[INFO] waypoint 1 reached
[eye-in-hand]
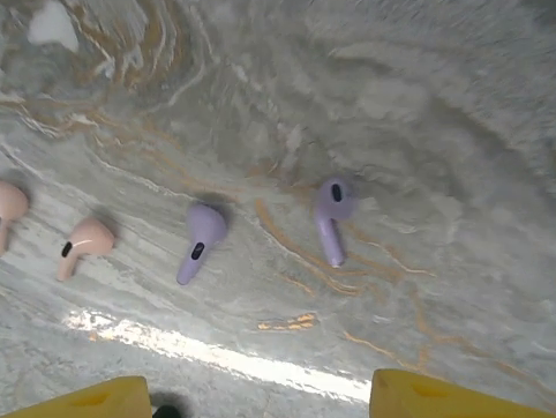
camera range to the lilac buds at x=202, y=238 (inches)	6.7
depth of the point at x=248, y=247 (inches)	6.9
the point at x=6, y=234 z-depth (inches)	7.2
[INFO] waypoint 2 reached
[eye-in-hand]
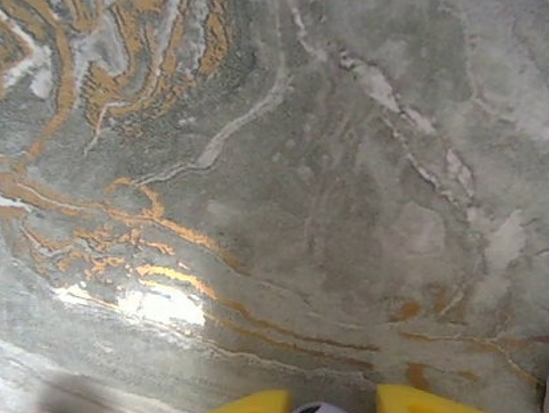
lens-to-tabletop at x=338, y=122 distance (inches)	3.1
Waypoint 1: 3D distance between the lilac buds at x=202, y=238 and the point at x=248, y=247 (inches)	0.7
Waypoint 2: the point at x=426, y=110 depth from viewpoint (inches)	3.0
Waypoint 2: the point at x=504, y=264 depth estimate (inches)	3.2
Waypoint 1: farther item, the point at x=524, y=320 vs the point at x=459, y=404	point at x=524, y=320
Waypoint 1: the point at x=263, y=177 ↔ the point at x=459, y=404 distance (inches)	4.4
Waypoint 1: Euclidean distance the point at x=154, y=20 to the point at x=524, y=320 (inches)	7.0
